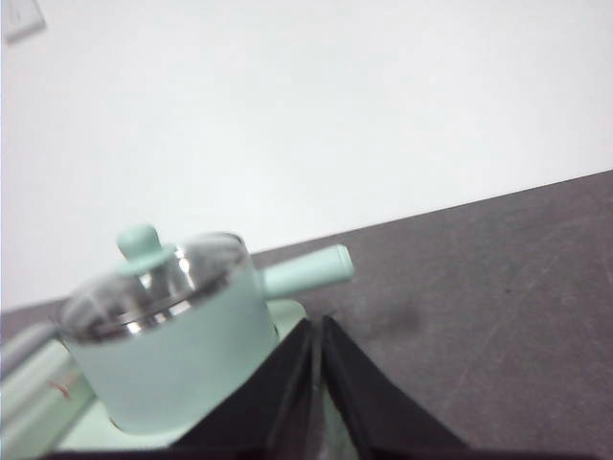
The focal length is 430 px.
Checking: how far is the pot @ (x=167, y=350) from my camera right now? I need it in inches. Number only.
11.9

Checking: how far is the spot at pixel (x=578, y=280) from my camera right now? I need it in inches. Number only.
17.1

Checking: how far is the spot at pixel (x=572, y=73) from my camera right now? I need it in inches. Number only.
24.8

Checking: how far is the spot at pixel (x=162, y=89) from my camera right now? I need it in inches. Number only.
29.0

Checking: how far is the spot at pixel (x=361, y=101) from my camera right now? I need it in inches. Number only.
27.3

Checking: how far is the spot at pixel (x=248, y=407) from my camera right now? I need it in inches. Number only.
3.0

